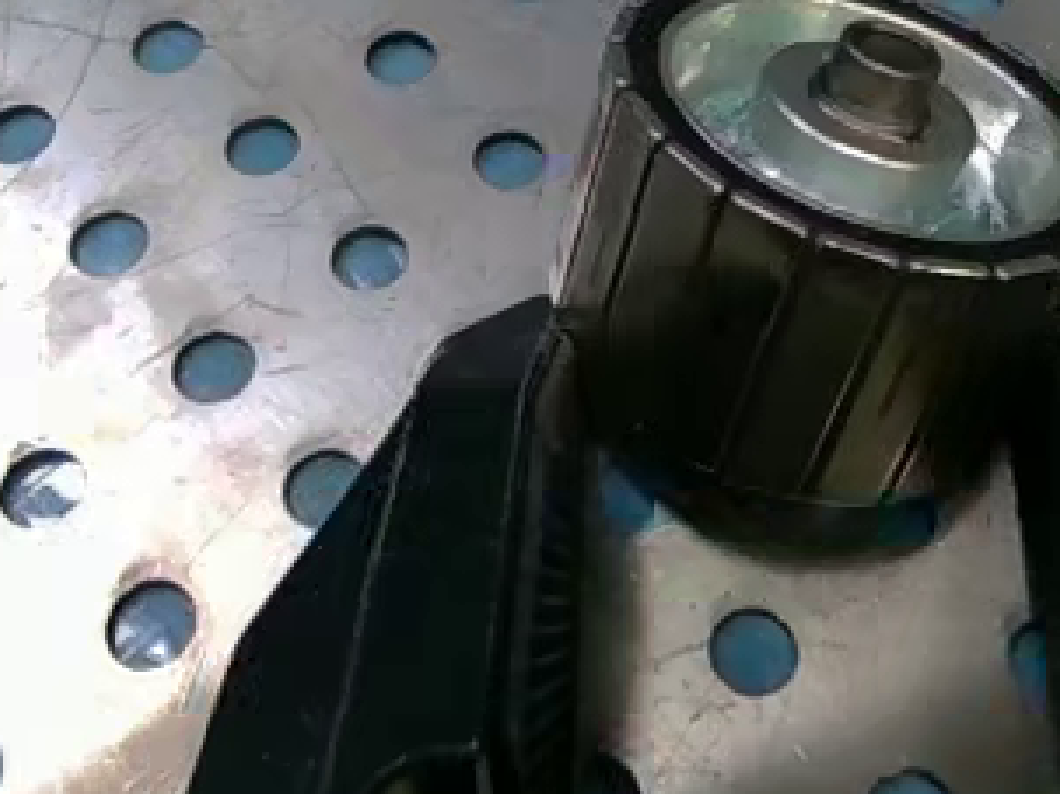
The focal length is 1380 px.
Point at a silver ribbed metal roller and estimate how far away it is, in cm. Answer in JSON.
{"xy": [844, 208], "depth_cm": 8.6}
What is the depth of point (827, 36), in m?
0.101
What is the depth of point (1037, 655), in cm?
10.0
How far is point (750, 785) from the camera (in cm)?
9.4
